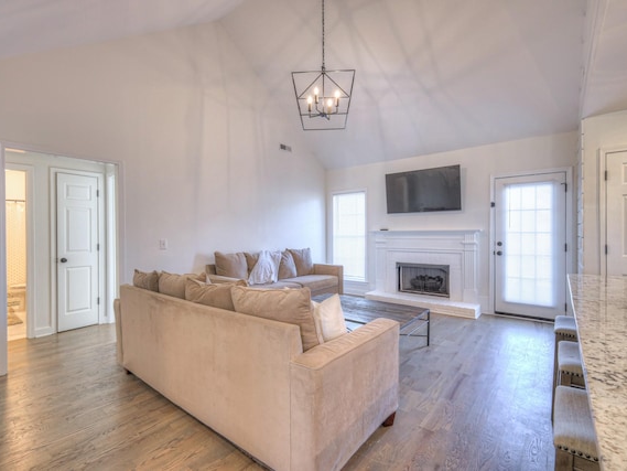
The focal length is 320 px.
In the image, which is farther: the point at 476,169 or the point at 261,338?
the point at 476,169

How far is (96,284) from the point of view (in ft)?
14.1

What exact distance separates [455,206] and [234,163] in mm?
3528

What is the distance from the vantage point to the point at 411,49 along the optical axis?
398 cm

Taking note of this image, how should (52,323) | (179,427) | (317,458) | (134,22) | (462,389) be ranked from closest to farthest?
(317,458), (179,427), (462,389), (134,22), (52,323)

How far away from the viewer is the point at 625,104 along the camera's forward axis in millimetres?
3182

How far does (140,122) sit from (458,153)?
4612 mm

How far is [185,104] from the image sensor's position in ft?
13.9

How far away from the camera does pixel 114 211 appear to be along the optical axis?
14.5 feet

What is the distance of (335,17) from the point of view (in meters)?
4.00

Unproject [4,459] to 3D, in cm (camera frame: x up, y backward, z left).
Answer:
(-125, -174, 172)

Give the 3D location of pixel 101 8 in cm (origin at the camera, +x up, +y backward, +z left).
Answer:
(189, -262, 177)

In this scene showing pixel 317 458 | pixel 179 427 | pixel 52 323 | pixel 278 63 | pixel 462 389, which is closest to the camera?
pixel 317 458

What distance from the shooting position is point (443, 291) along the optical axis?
17.4ft

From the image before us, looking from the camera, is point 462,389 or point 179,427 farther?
point 462,389

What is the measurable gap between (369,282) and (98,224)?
4.56 meters

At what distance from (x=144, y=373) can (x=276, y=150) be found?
13.3 ft

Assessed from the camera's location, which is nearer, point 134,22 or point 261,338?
point 261,338

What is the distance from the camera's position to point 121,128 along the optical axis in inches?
143

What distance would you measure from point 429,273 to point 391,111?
2697 millimetres

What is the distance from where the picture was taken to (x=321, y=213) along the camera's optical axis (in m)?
6.60

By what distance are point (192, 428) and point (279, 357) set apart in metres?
1.00

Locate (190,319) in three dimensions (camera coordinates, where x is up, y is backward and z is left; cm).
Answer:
(-54, -204, 80)
